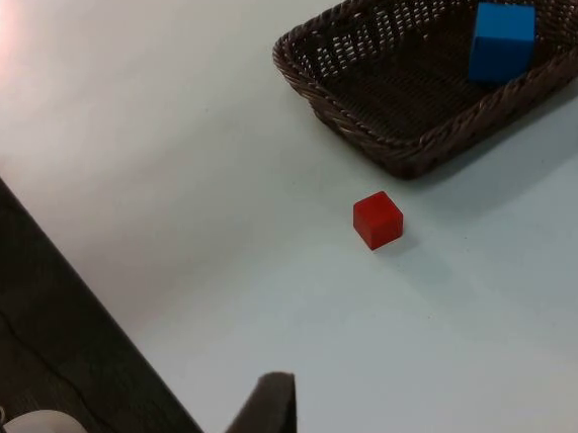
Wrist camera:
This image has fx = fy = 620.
A gripper closing on the red cube near (378, 220) needs an opening of about 3.8 cm.
Of the red cube near (378, 220) and the large blue cube near (501, 42), the one nearer the lens is the red cube.
In camera coordinates, the basket near (334, 104) has a depth of 50.9 cm.
